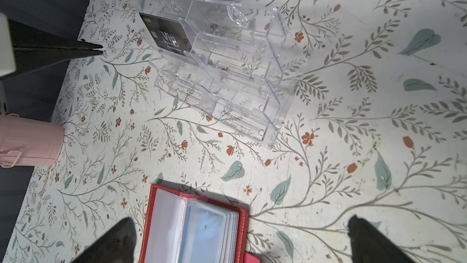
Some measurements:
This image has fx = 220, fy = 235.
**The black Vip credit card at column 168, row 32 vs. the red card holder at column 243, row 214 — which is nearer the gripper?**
red card holder

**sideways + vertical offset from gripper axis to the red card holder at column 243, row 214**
left: 4 mm, down: 118 mm

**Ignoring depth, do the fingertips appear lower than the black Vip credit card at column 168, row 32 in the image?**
yes

